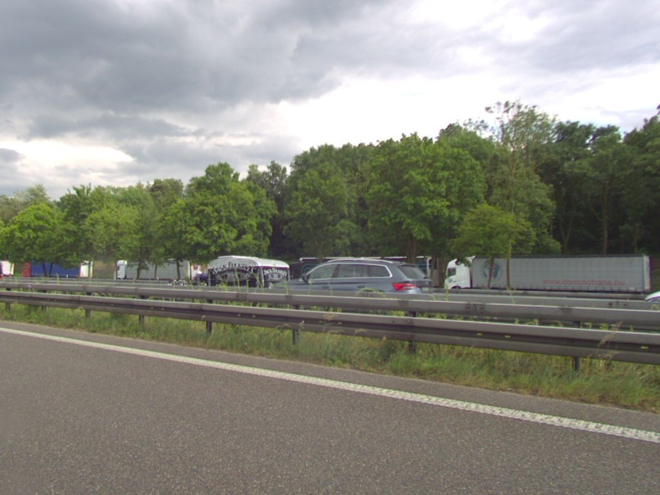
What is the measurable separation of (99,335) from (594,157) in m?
64.0

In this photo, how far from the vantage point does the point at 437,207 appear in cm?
3775

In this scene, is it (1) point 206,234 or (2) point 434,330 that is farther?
(1) point 206,234

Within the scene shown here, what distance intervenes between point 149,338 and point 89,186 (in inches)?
2432

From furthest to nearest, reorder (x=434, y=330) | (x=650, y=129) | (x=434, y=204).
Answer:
(x=650, y=129)
(x=434, y=204)
(x=434, y=330)

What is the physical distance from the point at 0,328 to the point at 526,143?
115ft

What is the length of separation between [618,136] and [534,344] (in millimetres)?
64851

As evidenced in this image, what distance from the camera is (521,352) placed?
25.5 ft

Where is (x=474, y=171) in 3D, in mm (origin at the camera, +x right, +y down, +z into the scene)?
(9971, -5189, 41042)

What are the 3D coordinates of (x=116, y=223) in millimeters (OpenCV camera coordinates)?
(-23919, -2553, 59206)

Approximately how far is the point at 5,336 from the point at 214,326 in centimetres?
409

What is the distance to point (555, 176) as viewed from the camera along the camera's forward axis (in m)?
77.4

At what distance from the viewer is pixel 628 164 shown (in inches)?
2451

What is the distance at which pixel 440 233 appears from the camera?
42.0 meters

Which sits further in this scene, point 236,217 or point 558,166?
point 558,166

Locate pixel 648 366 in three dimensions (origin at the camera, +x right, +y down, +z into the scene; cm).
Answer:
(365, 135, 706)

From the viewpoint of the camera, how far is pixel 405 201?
39.3 m

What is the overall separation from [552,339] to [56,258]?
65.5 metres

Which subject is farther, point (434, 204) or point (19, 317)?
point (434, 204)

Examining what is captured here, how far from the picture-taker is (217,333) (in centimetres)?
925

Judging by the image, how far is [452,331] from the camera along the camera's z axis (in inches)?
286

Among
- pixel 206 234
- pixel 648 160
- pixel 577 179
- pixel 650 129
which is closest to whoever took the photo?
pixel 206 234

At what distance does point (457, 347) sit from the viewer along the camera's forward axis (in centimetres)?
810
